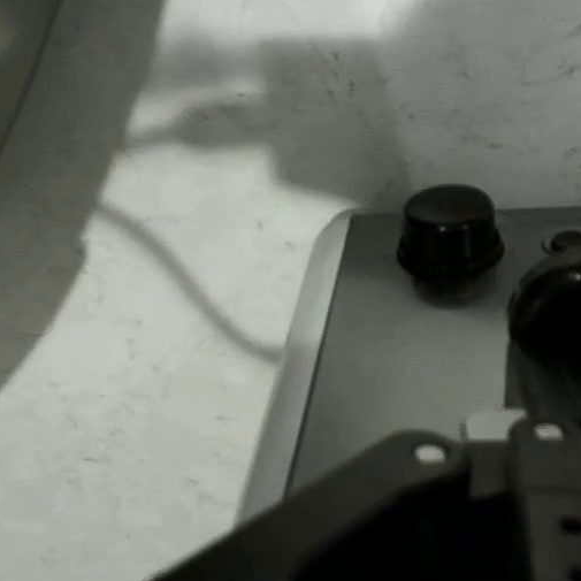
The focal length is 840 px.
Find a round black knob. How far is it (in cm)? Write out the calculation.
Location: (452, 246)
Opposite edges: (398, 245), (493, 222)
Size in pixels = √((493 - 398)² + (245 - 222)²) = 98 px
Physical size ≈ 2.6 cm
Depth = focal length · physical size / size in pixels = 840 · 2.6 / 98 = 22.3 cm
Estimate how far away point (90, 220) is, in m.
0.298
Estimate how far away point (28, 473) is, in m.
0.383
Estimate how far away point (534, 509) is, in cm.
10.1
